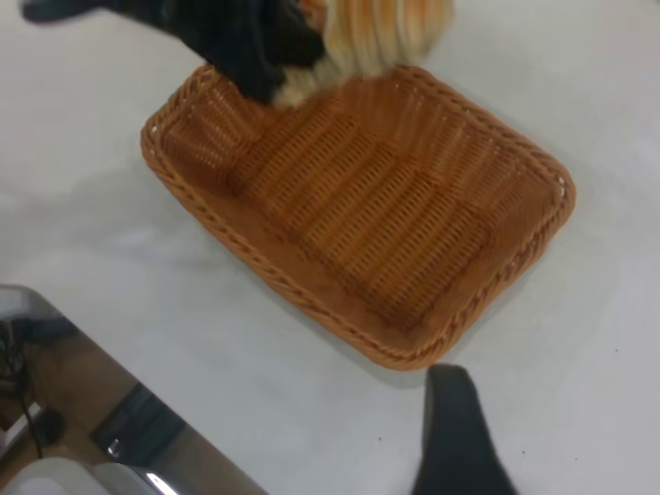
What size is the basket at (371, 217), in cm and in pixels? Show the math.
True span: about 29.7 cm
Edge pixels: (200, 68), (503, 289)
Span in the image = sqrt((503 - 200)^2 + (289 - 68)^2) = 375 px
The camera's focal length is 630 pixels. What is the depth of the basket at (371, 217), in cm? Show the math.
Distance = focal length * true span / span in the image = 630 * 29.7 / 375 = 49.9 cm
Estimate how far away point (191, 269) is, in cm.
55.7
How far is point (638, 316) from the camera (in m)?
0.509
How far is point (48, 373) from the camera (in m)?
1.424
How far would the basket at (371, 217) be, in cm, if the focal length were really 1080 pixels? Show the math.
Distance = focal length * true span / span in the image = 1080 * 29.7 / 375 = 85.5 cm
